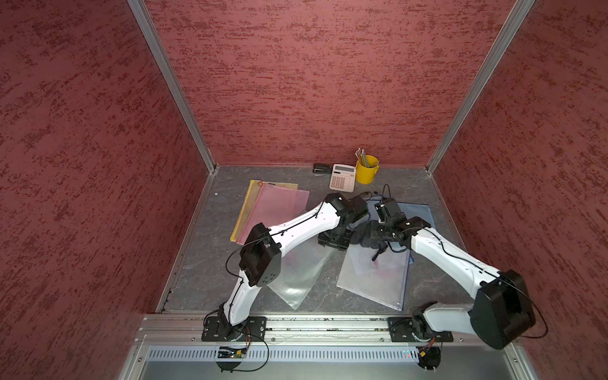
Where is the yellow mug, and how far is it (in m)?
(365, 174), 1.123 m
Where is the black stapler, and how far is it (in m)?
(319, 169), 1.204 m
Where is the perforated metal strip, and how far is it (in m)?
(193, 354), 0.715 m
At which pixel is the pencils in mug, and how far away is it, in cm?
(360, 155), 105.6 cm
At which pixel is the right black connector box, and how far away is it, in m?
(432, 357), 0.725 m
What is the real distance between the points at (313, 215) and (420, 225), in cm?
28.4
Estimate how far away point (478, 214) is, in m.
0.924
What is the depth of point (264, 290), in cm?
83.5
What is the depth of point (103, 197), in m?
0.618
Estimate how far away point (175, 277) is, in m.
0.888
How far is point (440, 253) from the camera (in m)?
0.517
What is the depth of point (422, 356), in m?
0.720
